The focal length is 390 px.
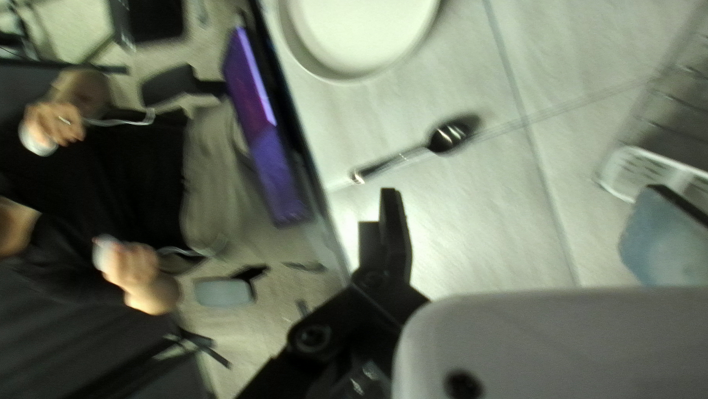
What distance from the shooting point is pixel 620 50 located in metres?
0.412

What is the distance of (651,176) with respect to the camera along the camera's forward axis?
351mm

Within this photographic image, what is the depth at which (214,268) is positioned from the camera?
4.201 ft

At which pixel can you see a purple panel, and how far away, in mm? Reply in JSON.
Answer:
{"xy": [265, 132], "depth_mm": 693}

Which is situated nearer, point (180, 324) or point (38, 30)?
point (180, 324)

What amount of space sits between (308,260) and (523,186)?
66.3 cm

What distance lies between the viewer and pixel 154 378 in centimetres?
204.6

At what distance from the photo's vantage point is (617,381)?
0.067 m

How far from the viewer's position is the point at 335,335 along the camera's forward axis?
0.099 meters

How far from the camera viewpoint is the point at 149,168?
3.460 ft

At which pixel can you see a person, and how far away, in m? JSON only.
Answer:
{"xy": [140, 170], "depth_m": 1.043}

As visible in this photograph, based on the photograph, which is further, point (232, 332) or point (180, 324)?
point (180, 324)

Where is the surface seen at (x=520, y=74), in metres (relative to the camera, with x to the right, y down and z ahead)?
(0.198, -0.143, 0.462)

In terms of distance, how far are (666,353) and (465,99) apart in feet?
1.519

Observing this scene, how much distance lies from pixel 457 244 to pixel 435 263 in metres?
0.044

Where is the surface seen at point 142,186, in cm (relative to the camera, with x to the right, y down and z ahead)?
(-54.4, -3.2, 104.6)

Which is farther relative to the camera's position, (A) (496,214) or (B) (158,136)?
(B) (158,136)

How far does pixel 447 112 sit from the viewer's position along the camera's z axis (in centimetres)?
51.4

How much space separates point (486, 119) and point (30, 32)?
3.501m
